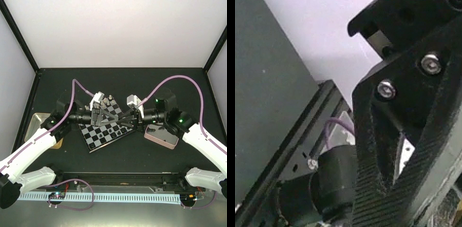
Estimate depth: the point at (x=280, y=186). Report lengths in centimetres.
Close to 53.7 centimeters.
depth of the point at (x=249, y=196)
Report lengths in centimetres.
Somewhere near 50.9 centimeters.
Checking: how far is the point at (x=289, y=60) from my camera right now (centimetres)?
Around 68.9 centimeters.
